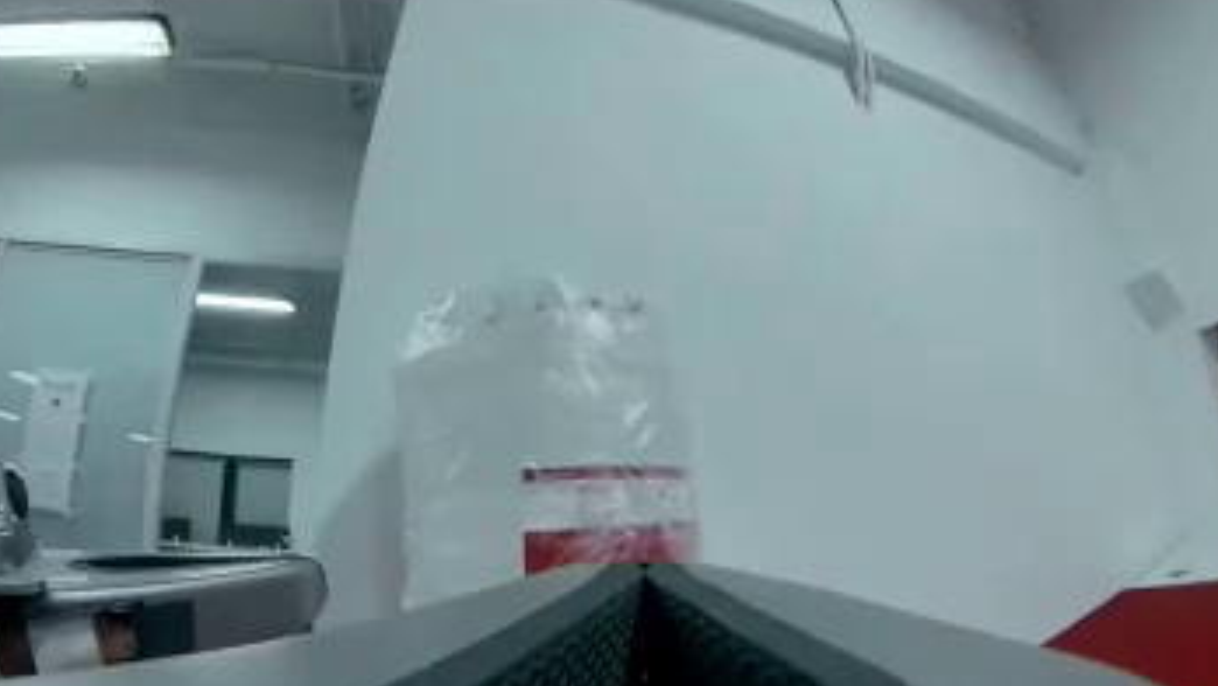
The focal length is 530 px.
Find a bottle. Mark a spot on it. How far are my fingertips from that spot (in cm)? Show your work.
Where the fingertips would meet: at (616, 540), depth ≈ 10.7 cm
Bottle: at (540, 442), depth ≈ 35.9 cm
Forward = object depth − fingertip depth = 35.9 − 10.7 = 25.2 cm
Right of the fingertips ≈ -6.9 cm
Down from the fingertips ≈ 5.3 cm
Straight-line distance = √(forward² + right² + down²) = √(25.2² + (-6.9)² + 5.3²) = 26.7 cm
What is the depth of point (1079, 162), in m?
1.565
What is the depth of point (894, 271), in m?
0.965
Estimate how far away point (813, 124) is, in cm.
104.9
